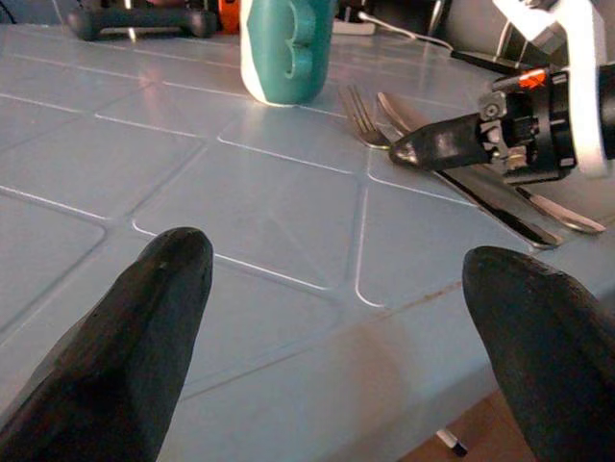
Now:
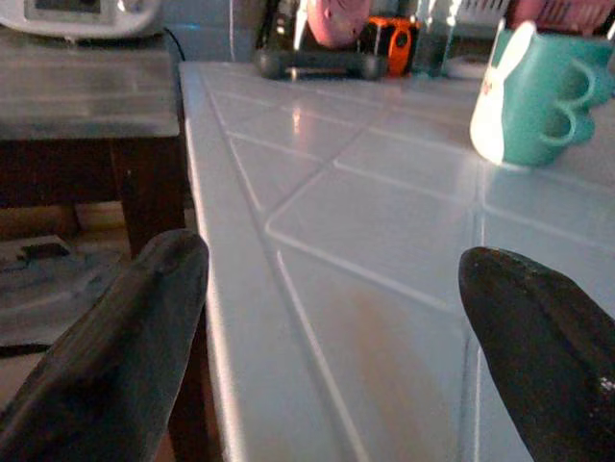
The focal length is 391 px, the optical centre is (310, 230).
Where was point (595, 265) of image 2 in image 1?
[287, 177]
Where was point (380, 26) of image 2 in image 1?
out of view
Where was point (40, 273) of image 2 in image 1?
out of view
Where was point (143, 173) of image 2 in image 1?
out of view
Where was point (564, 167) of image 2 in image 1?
[334, 103]
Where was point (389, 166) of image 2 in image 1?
[152, 114]
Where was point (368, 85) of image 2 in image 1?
[196, 42]
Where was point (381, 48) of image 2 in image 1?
[212, 5]
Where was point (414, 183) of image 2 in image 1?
[166, 126]
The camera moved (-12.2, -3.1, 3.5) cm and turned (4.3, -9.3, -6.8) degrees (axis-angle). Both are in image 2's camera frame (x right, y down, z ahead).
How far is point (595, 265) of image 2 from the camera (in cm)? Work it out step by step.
Match in image 1: (287, 177)
Lens distortion: small
Corrected for the turn = (287, 177) rotated by (-4.3, 9.3, 6.8) degrees = (355, 208)
Shift in x = 355 - 595 = -240 px
Pixels from centre = 355 - 310 = 45 px
Depth = (focal length * move right - pixels from centre * move ahead) / shift = (391 * (-12.2) - 45 * 3.5) / (-240) = (-4770.2 - 157.5) / (-240) = -4927.7 / (-240) = 20.5 cm
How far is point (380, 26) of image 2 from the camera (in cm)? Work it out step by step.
Match in image 1: out of view, so can't triangulate
Depth: about 59.5 cm
